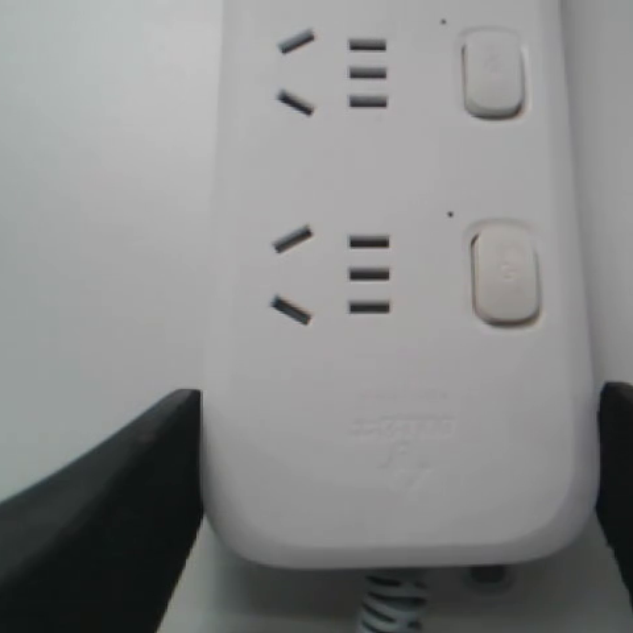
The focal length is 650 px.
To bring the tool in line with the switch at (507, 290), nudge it right.
